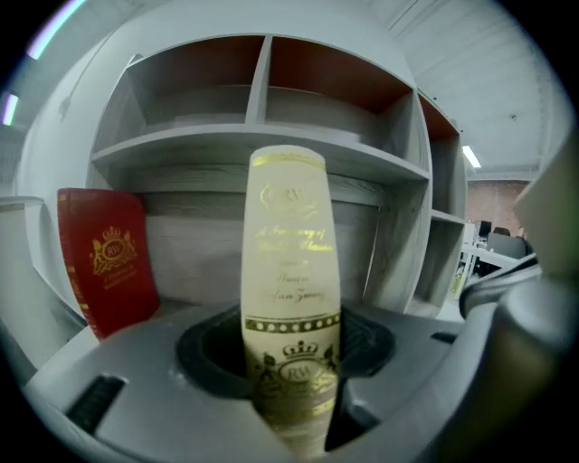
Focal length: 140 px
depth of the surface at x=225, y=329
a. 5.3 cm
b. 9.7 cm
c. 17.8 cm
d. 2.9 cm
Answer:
a.
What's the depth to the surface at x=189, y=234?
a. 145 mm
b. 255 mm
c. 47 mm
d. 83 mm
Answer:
b.
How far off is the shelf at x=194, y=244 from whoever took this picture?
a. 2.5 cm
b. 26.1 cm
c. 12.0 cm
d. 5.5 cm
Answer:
b.
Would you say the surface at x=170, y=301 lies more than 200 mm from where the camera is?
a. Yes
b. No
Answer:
a.
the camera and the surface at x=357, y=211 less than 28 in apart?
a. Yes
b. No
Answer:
a.
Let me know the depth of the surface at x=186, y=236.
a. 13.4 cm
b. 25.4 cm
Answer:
b.
